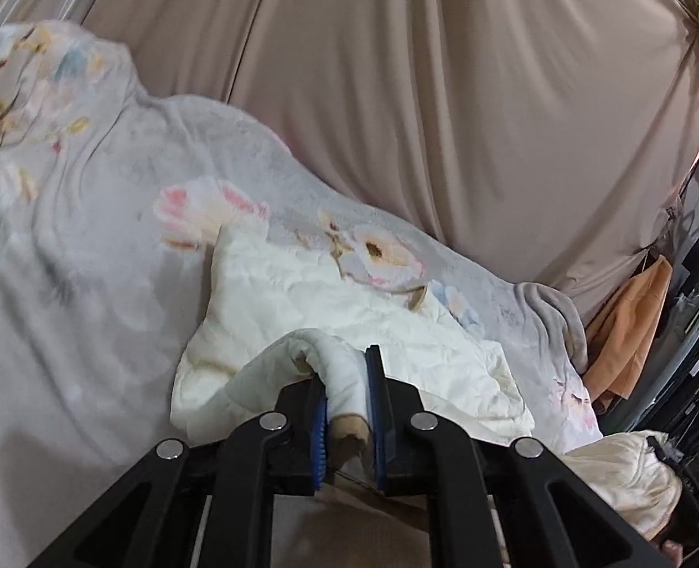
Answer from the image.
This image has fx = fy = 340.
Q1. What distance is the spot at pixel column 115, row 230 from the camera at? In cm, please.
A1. 35.0

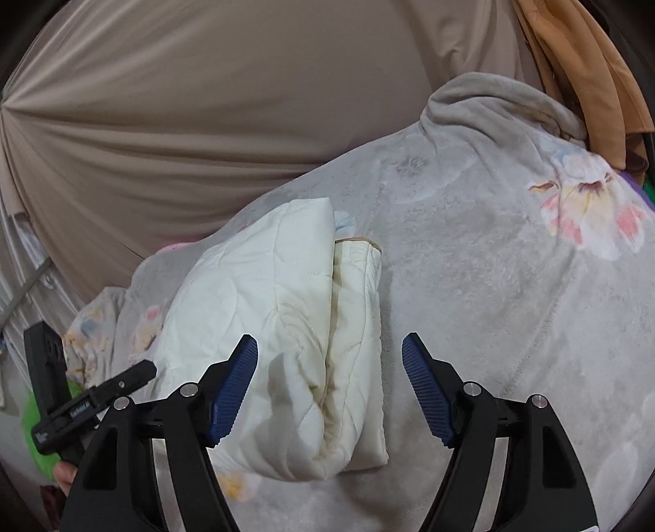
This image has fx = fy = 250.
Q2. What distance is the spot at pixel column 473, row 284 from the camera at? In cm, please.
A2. 24.3

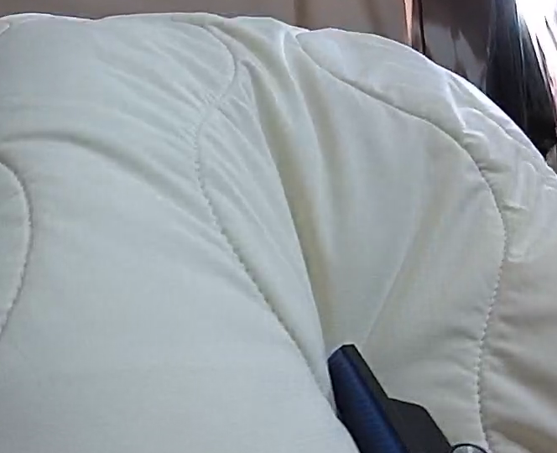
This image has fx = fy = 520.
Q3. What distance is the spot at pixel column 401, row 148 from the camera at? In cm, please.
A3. 15.2

